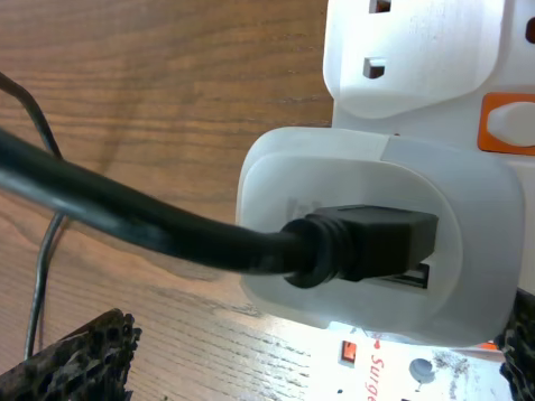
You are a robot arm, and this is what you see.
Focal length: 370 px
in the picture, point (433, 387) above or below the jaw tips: Below.
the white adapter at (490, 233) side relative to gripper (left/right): Right.
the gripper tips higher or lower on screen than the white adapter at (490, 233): Lower.
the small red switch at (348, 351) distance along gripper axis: 1.4 cm.
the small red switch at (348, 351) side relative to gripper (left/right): Right.
